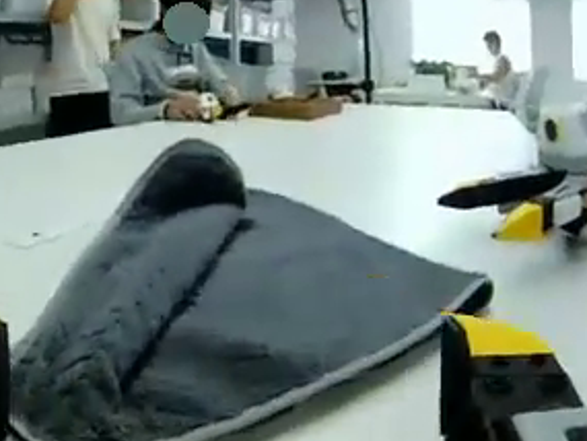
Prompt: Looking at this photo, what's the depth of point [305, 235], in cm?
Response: Around 41 centimetres

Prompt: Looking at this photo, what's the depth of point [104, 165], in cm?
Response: Around 73 centimetres

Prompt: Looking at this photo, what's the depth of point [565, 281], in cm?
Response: Around 33 centimetres

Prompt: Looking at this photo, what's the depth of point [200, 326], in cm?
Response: Around 25 centimetres

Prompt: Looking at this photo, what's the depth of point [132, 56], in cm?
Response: Around 168 centimetres

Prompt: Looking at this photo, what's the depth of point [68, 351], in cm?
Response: Around 19 centimetres

